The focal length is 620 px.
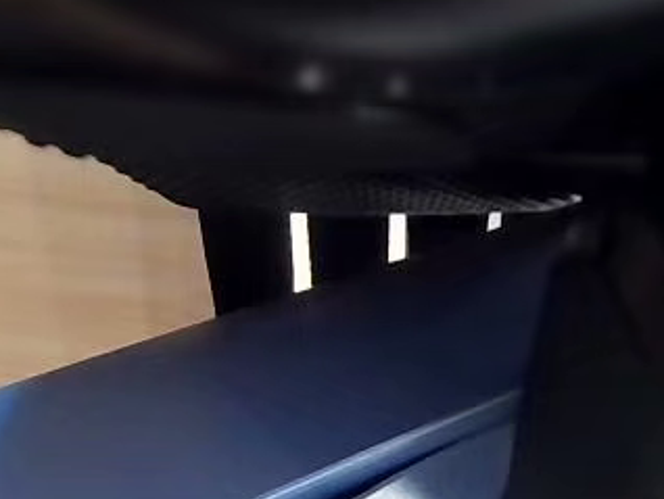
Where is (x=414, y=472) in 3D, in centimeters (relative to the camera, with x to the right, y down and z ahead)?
(1.0, 2.7, 7.3)

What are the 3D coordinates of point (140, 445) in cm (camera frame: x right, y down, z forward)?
(-2.6, 2.6, 8.4)

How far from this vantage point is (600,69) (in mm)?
48

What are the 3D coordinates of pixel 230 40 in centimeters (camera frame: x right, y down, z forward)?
(-0.7, -1.5, 5.1)

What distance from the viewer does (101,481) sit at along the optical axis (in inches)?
3.24

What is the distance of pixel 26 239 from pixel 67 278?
52 mm

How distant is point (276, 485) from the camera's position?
7.3 centimetres

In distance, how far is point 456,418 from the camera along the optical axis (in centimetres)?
7.1

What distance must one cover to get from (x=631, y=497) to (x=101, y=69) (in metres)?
0.055

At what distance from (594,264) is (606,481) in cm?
1.9

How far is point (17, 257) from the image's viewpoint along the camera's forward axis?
0.676 metres

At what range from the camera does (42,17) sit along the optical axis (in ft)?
0.172

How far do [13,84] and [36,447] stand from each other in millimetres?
58

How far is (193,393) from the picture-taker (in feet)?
0.284

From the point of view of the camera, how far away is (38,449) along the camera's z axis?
9.2 cm

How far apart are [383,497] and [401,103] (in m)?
0.047

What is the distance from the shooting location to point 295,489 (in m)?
0.072

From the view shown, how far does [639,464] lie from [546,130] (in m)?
0.028
